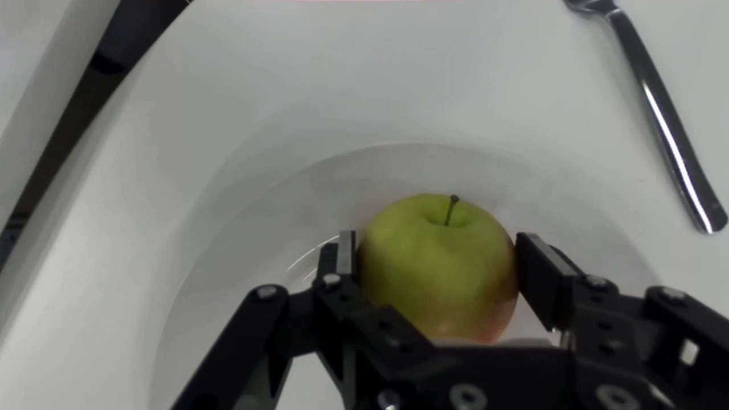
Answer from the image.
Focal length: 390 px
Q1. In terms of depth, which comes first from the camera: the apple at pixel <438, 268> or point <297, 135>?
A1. apple at pixel <438, 268>

